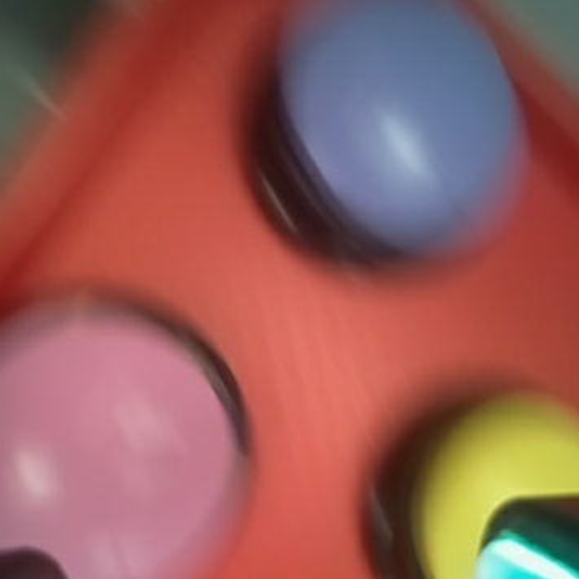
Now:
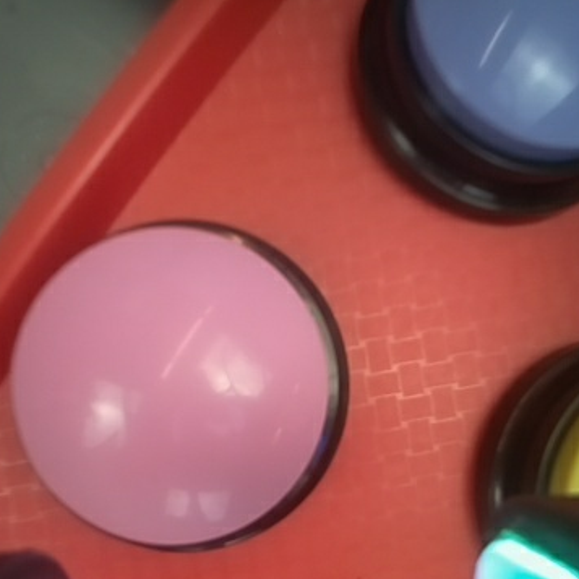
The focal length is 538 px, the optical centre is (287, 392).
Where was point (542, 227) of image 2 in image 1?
[409, 285]
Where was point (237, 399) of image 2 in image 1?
[150, 457]
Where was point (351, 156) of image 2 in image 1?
[242, 225]
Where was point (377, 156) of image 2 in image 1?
[265, 225]
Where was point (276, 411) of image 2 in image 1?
[185, 466]
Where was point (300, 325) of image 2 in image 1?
[203, 389]
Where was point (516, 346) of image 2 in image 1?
[391, 388]
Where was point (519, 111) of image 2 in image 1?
[384, 197]
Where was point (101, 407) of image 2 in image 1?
[21, 474]
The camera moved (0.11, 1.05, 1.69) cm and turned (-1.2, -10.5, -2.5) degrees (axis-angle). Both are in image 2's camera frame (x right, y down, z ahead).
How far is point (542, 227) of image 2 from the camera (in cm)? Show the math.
In image 1: (409, 285)
Lens distortion: too large to triangulate
Depth by eye ≈ 15.3 cm
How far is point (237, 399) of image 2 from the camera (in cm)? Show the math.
In image 1: (150, 457)
Lens distortion: small
Corrected for the turn = (150, 457) rotated by (1.2, 10.5, 2.5) degrees = (249, 440)
Parallax in y = 440 − 399 = 41 px
Pixels from centre = 440 − 392 = 48 px
Depth = (focal length × move down − pixels from centre × move ahead) / parallax = (538 × 1.05 − 48 × 1.69) / 41 = (564.9 − 81.12) / 41 = 483.78 / 41 = 11.8 cm
